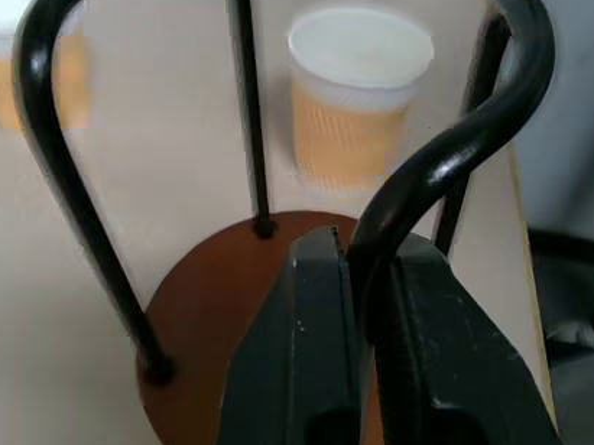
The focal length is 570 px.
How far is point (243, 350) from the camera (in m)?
0.068
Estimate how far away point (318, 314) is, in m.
0.068
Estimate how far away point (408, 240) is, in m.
0.083
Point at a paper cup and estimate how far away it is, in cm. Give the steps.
Pixel: (360, 57)
Edge pixels: (292, 96), (412, 96)
Size in the image = 412 - 292 = 120 px
True size ≈ 6.2 cm
Depth = focal length × true size / size in the image = 570 × 6.2 / 120 = 29.4 cm
